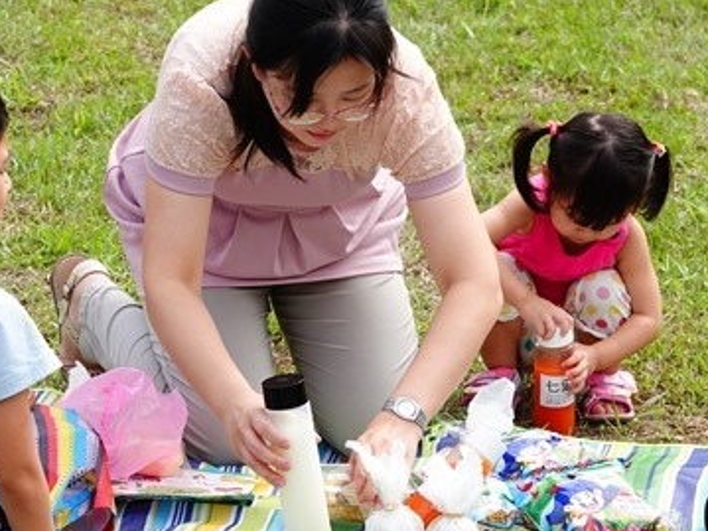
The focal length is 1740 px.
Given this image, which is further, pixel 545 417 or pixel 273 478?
pixel 545 417

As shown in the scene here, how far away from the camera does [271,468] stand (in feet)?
11.3

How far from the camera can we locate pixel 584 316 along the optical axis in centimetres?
440

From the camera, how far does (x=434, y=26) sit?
6838 millimetres

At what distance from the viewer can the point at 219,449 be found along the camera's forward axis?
13.6 ft

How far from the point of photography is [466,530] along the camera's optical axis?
359cm

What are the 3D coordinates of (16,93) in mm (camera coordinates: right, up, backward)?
(-1203, 612, -6252)

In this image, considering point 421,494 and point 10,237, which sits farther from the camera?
point 10,237

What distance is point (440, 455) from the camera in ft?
12.2

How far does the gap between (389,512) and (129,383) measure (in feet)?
2.36

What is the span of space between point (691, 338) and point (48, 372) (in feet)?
7.40

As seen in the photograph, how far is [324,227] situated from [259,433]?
90cm

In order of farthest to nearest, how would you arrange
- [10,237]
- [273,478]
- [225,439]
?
[10,237]
[225,439]
[273,478]

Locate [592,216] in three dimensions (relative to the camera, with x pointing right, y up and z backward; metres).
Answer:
(0.57, 0.12, -4.19)

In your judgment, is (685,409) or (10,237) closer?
(685,409)

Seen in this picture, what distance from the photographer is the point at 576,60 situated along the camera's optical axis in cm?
648

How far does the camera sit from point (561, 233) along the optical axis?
4.36 meters

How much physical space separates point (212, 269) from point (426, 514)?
93 centimetres

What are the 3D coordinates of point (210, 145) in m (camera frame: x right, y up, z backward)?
(-0.30, 0.25, -3.68)

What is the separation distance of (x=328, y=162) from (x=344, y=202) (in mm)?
292

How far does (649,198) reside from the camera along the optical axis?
168 inches

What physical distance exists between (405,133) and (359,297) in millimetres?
708

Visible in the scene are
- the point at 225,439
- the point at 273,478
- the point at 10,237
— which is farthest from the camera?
the point at 10,237
